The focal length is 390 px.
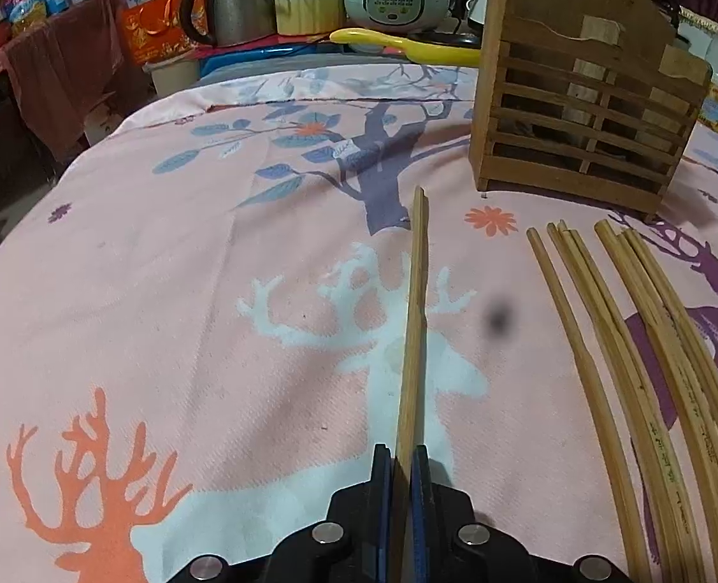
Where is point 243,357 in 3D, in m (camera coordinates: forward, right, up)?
(0.149, -0.046, -0.025)

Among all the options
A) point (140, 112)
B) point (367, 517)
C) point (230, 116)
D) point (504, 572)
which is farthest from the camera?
point (140, 112)

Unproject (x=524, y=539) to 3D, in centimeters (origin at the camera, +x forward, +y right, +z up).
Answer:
(9.7, 5.1, -7.7)

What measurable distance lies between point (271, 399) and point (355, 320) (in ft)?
0.15

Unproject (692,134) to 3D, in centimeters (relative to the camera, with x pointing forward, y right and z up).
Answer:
(39.0, 47.2, 26.6)

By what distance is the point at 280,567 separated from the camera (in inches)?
2.39

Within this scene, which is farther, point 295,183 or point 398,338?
point 295,183

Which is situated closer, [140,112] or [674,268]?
[674,268]

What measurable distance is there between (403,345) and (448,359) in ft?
0.06

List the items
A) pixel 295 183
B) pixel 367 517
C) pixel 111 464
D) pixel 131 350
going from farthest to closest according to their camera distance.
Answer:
pixel 295 183 > pixel 131 350 > pixel 111 464 > pixel 367 517

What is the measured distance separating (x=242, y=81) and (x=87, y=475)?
1.440 ft

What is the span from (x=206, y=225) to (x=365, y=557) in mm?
196

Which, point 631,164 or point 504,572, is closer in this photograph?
point 504,572

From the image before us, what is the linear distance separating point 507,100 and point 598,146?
0.07m

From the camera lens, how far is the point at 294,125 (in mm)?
313

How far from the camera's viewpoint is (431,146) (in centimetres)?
27.8

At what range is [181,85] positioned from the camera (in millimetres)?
1516

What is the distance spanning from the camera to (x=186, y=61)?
4.670ft

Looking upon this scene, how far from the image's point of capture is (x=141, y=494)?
0.359 feet

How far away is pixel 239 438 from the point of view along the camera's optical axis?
12.6 cm

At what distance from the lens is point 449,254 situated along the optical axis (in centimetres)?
18.9

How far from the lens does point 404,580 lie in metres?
0.09

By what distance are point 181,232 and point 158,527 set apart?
0.526ft
